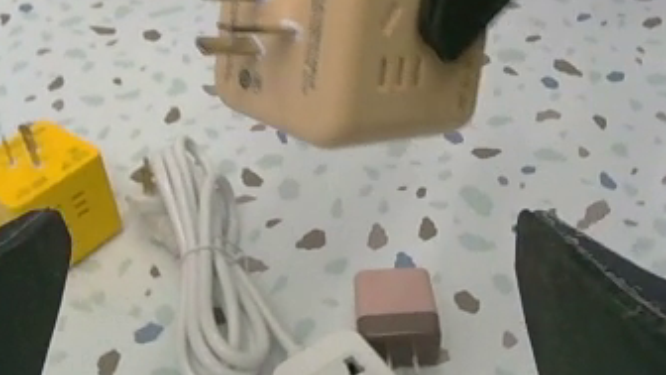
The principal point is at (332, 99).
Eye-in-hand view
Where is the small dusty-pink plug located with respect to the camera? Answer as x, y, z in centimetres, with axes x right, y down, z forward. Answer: 3.2, 10.6, 38.4
